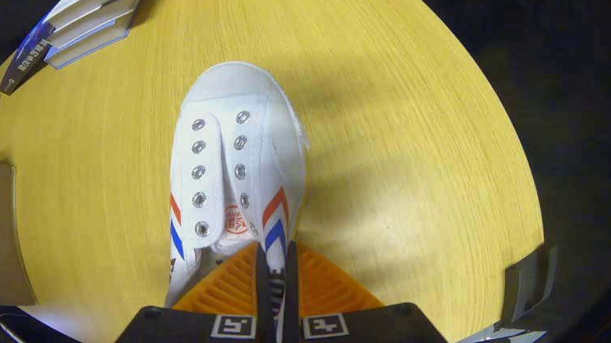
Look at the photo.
When point [210, 133] and point [211, 1] are compared by camera distance, the farther is point [211, 1].
The camera's distance to point [459, 86] comes out to 20 centimetres.
The camera depth at point [323, 87] is 21 centimetres.
From the viewpoint of this photo, point [85, 274] is 19 centimetres away.
